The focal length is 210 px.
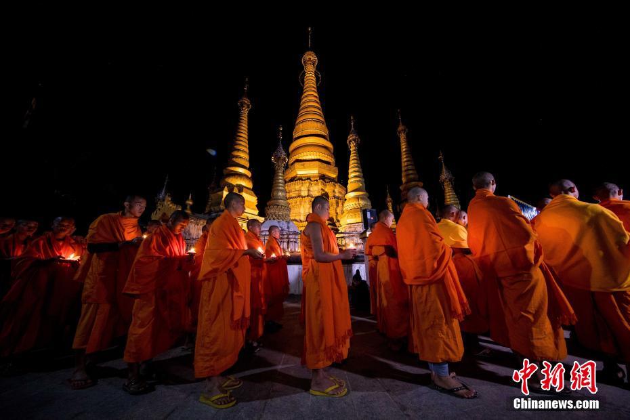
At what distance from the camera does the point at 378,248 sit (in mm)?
3828

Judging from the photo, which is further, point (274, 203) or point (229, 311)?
point (274, 203)

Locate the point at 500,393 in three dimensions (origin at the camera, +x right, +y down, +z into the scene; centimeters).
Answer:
(182, 180, 209)

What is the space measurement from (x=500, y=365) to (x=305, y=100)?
20810 millimetres

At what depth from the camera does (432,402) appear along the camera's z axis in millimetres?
1944

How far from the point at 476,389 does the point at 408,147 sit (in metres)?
23.8

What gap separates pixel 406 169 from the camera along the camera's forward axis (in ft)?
72.9

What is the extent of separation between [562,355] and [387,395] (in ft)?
6.28

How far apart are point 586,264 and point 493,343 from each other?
1778mm

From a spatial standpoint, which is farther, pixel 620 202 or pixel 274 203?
pixel 274 203

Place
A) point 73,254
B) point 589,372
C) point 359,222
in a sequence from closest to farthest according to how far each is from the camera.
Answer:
point 589,372
point 73,254
point 359,222

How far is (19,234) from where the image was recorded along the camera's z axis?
13.8ft

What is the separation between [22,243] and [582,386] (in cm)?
875

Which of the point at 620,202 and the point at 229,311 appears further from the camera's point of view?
the point at 620,202

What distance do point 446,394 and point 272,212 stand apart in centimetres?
1361

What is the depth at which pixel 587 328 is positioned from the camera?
101 inches

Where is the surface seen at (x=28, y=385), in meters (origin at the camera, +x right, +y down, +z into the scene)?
(-3.29, 2.01, 2.44)

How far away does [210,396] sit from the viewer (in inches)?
79.4

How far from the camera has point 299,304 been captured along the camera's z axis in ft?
23.6

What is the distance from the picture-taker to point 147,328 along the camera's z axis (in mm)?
2494

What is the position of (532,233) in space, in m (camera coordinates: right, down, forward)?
(2.49, 0.27, 2.44)

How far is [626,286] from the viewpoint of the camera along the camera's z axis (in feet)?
8.00

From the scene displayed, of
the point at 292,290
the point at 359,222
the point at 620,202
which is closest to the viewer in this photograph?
the point at 620,202
